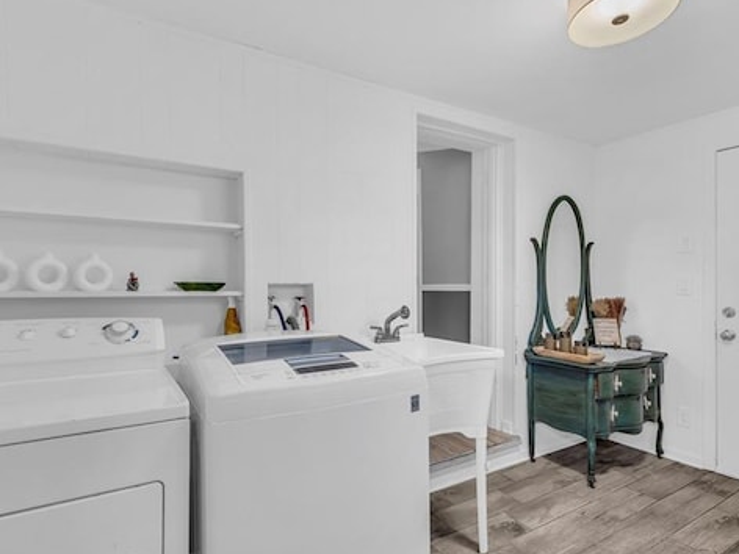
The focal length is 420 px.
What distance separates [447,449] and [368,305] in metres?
0.99

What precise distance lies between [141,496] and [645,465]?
305 cm

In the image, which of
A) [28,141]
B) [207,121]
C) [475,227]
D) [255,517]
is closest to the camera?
[255,517]

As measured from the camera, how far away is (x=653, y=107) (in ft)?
8.69

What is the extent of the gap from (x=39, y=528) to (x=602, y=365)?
2647mm

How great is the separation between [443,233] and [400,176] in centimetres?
123

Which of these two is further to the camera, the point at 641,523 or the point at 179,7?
the point at 641,523

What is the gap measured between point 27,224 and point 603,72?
2673 mm

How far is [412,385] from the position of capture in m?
1.24

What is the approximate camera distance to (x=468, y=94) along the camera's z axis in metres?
2.43

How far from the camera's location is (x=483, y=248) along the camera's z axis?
296cm

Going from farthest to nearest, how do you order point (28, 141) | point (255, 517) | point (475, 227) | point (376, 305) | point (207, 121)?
point (475, 227)
point (376, 305)
point (207, 121)
point (28, 141)
point (255, 517)

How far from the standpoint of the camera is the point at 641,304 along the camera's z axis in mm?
3085

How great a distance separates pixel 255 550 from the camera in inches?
38.2

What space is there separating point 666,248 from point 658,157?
0.63 m

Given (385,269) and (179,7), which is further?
(385,269)

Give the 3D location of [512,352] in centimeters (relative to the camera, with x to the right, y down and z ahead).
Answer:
(95, 51, 285)

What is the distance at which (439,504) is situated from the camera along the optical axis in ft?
7.37

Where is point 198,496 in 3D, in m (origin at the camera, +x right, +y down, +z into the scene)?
(-0.42, 0.54, 0.99)

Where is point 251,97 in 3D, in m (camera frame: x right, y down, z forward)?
(-0.54, -0.81, 1.90)

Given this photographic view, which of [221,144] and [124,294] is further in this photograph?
[221,144]

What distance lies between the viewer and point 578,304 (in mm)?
3110

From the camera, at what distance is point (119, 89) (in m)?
1.62
